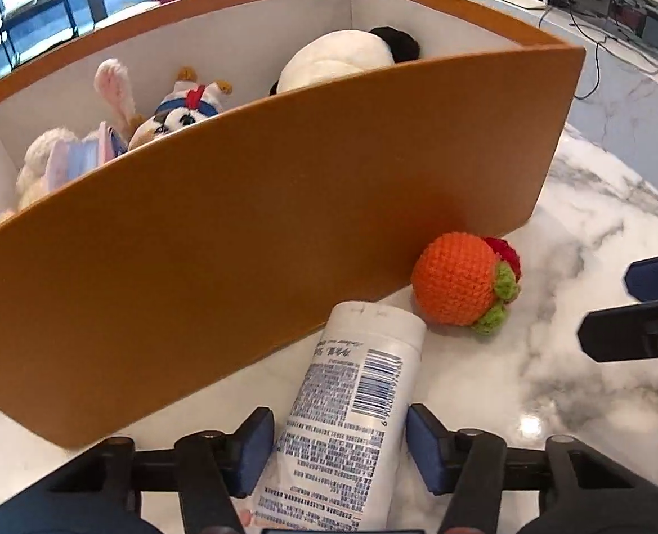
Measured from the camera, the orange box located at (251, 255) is 137 mm away.
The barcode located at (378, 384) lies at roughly 133 mm from the camera.
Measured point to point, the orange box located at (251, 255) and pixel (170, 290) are 29 mm apart.
